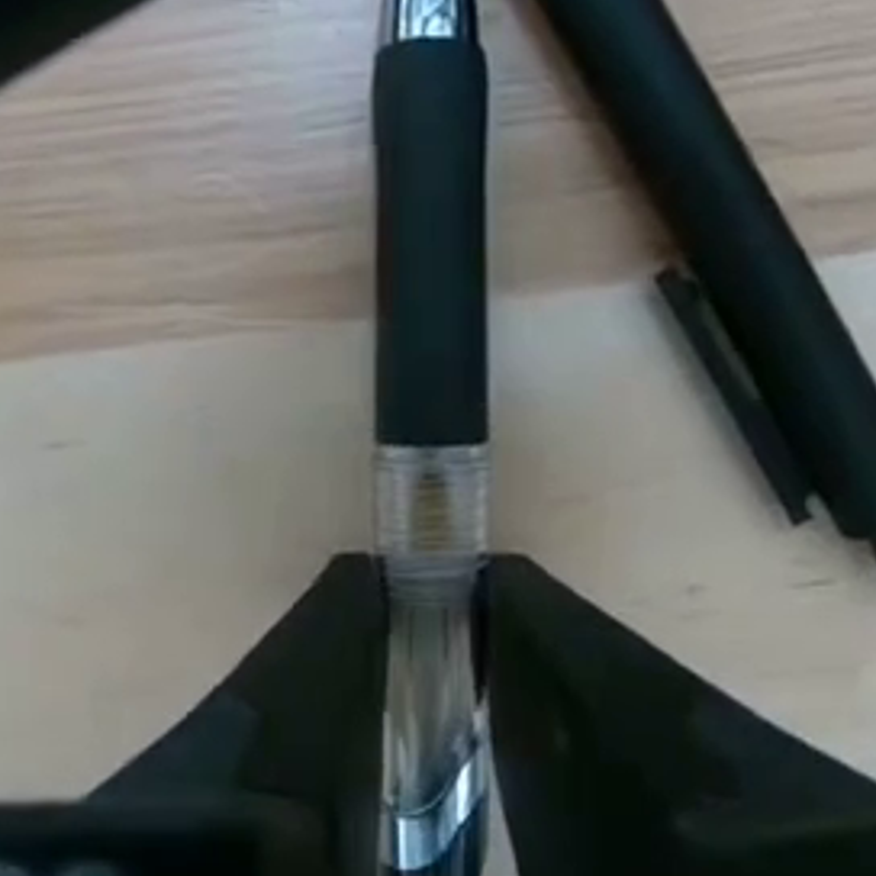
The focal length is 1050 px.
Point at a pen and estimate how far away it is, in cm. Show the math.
Location: (429, 59)
Endpoints: (378, 436), (487, 436)
Size in the image = 487 - 378 = 109 px
Real size ≈ 1.1 cm
Distance from the camera = focal length × real size / size in the image = 1050 × 1.1 / 109 = 10.6 cm
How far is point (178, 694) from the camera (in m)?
0.118
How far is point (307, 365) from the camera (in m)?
0.113
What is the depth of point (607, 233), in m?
0.112
